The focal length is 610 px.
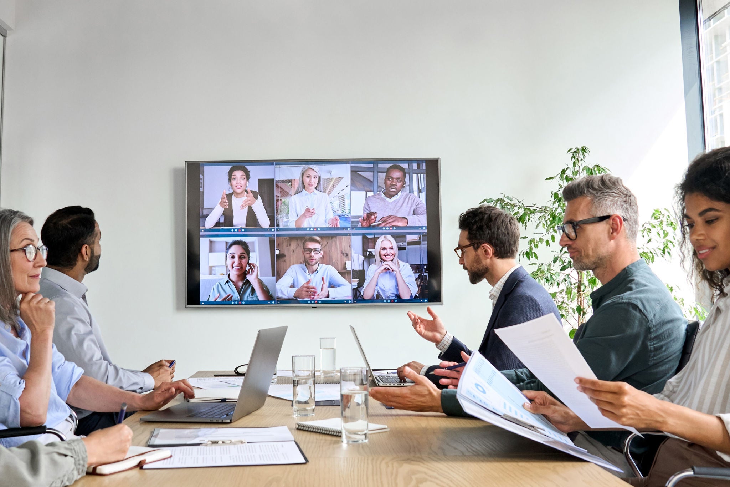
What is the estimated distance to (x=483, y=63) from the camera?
4.06m

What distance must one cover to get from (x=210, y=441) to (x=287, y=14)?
3.38 meters

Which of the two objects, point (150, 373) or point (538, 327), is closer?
point (538, 327)

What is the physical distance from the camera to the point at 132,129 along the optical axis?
4012 mm

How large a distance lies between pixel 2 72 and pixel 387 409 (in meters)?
3.71

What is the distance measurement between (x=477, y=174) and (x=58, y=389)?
2.84m

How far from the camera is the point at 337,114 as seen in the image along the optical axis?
13.2ft

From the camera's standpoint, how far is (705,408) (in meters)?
1.41

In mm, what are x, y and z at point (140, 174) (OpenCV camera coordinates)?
(-1472, -454, 3986)

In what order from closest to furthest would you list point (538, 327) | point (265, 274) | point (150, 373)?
point (538, 327) < point (150, 373) < point (265, 274)

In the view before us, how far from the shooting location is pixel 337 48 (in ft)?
13.3

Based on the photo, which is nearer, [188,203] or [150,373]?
[150,373]

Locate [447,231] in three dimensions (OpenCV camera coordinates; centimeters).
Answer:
(54, -8, 395)

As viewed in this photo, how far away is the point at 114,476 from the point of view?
1.10 metres

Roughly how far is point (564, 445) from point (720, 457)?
14.5 inches

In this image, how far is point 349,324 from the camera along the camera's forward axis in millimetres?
3992

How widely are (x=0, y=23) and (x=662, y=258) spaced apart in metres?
4.56

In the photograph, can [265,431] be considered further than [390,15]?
No

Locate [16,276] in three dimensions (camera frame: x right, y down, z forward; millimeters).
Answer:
(-984, 94, 1717)

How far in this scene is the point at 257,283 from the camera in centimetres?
391

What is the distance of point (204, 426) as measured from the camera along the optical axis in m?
1.53

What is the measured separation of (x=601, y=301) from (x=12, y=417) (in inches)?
68.6

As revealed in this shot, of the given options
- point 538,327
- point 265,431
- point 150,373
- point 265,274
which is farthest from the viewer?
point 265,274
